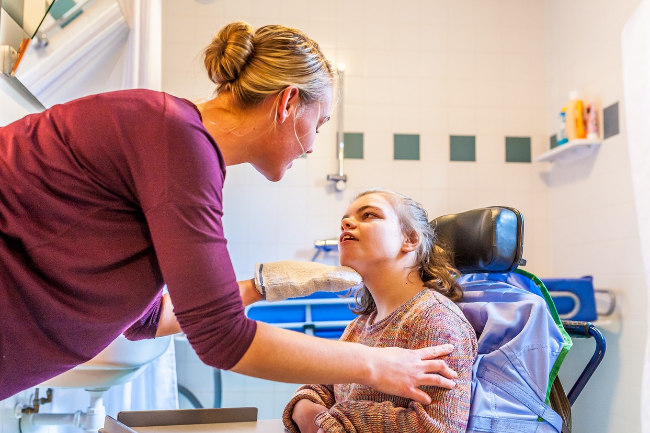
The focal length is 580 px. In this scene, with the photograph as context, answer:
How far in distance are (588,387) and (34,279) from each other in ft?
9.22

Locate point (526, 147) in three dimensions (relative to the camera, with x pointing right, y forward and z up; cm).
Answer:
(122, 351, 42)

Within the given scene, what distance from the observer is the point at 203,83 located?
3326 mm

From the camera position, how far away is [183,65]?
132 inches

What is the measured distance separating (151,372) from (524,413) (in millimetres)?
1782

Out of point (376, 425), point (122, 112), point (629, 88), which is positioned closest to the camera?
point (122, 112)

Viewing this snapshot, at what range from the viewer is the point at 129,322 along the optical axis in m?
1.01

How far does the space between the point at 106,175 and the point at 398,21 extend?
116 inches

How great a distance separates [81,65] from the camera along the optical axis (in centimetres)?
220

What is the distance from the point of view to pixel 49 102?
7.03 ft

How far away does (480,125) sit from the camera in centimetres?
349

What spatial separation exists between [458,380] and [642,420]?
1.34 metres

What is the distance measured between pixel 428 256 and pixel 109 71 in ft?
5.11

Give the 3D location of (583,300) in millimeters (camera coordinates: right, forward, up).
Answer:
(1219, 2735, -397)

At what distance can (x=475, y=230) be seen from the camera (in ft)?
5.02

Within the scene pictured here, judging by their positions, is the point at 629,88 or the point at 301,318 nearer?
the point at 629,88

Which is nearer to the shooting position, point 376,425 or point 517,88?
point 376,425

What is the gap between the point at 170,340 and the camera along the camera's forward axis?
96.6 inches

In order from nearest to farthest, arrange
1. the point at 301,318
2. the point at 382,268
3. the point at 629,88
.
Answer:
the point at 382,268 < the point at 629,88 < the point at 301,318

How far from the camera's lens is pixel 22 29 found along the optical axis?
5.55 ft

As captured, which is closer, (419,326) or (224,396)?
(419,326)

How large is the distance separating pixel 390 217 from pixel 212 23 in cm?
227

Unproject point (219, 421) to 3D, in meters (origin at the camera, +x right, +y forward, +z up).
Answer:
(-0.25, 1.36, -0.48)
